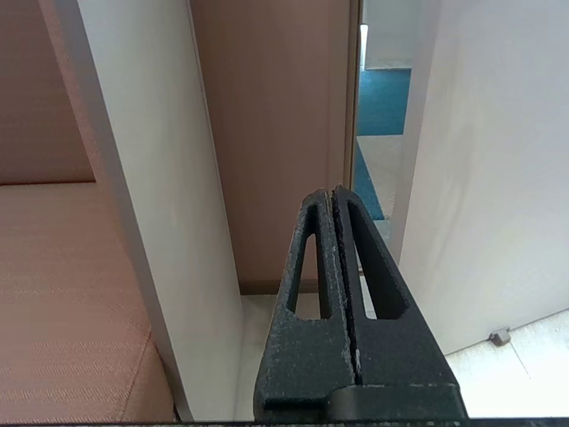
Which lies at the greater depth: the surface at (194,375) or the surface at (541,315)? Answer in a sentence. The surface at (541,315) is the farther one.
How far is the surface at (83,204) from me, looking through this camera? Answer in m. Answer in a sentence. I'd say 0.832 m.
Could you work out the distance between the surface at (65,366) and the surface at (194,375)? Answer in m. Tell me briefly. Roughly 0.187 m in a straight line.
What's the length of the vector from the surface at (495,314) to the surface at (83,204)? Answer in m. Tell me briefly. Just about 0.986 m.
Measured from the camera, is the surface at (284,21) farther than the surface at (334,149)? No
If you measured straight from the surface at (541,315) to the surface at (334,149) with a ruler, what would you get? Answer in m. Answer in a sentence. I'd say 0.708 m.
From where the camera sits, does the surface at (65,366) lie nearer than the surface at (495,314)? Yes
